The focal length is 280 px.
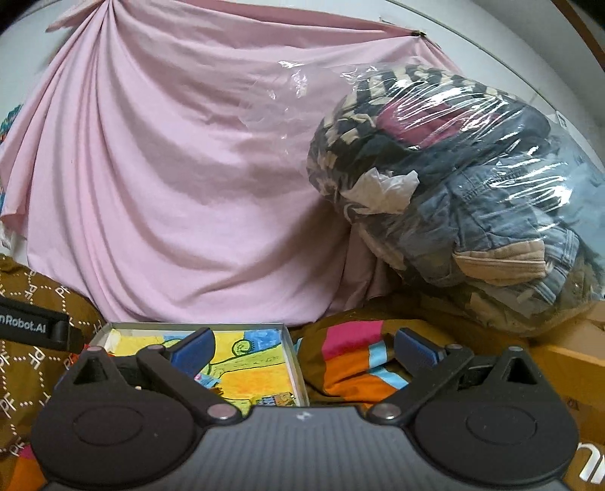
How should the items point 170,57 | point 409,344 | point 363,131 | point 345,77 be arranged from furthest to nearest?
point 170,57 > point 345,77 > point 363,131 > point 409,344

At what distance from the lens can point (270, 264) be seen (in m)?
0.555

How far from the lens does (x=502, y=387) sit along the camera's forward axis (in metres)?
0.055

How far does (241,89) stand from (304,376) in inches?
22.95

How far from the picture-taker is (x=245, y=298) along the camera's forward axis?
0.533m

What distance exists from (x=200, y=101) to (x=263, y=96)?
0.164 m

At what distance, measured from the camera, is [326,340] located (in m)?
0.395

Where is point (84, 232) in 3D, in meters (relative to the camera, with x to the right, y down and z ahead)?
(-0.451, -0.062, 0.441)

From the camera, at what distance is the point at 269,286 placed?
0.552 metres

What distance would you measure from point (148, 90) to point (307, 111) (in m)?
0.395

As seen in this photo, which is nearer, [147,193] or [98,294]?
[98,294]

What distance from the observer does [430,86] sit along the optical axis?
1.039ft

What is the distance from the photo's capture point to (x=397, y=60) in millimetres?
646

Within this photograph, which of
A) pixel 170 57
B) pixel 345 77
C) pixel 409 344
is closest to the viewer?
pixel 409 344

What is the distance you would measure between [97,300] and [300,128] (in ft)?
1.779

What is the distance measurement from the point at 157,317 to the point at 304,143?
468 millimetres

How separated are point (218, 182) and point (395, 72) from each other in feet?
1.299

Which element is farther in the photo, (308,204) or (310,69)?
(308,204)

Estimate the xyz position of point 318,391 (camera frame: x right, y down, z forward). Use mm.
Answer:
(19, 175, 351)

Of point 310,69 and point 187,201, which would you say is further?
point 187,201

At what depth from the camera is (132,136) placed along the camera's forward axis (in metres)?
0.484

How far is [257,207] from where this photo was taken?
571 millimetres

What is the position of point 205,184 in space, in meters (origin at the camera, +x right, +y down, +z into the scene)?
(-0.204, -0.159, 0.536)
